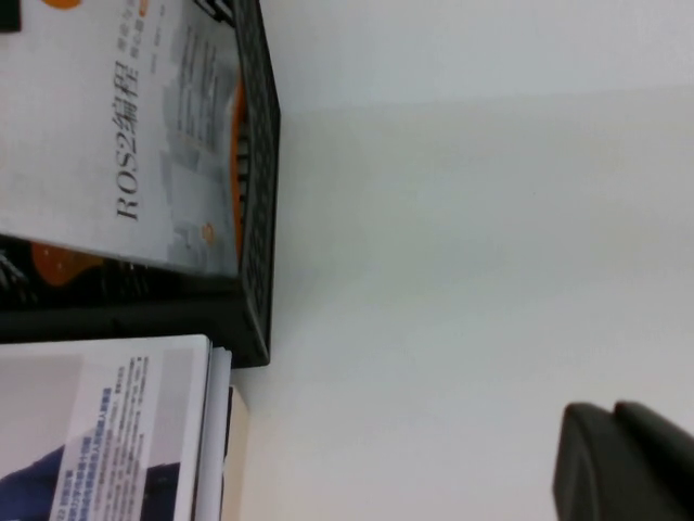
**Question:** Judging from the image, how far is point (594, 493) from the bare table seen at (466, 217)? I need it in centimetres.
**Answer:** 44.7

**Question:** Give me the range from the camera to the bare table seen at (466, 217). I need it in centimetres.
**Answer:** 53.1

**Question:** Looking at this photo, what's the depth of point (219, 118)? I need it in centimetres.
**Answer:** 49.6

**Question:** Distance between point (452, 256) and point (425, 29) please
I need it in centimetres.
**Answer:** 19.3

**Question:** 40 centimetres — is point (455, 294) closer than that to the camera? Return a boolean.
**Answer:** False

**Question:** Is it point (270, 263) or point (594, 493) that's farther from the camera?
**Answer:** point (270, 263)

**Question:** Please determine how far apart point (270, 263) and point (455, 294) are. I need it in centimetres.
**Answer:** 14.3

